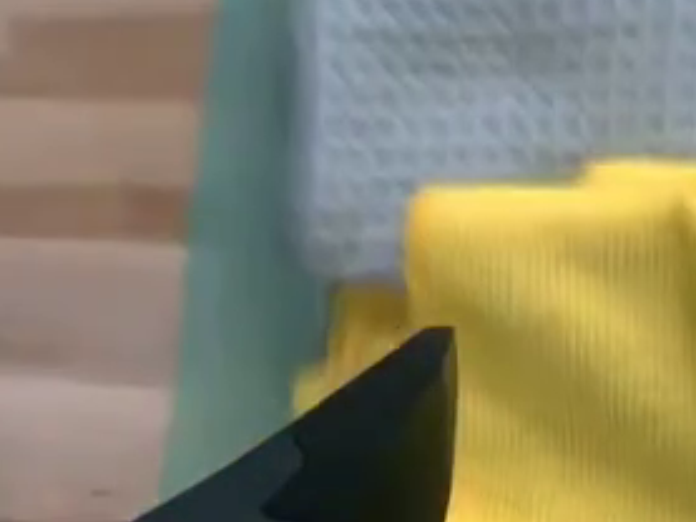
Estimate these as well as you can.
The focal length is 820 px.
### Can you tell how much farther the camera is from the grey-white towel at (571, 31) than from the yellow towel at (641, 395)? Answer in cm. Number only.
3.6

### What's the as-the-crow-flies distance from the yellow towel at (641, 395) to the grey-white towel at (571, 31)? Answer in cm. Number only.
9.0

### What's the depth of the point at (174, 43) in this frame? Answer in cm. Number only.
27.5

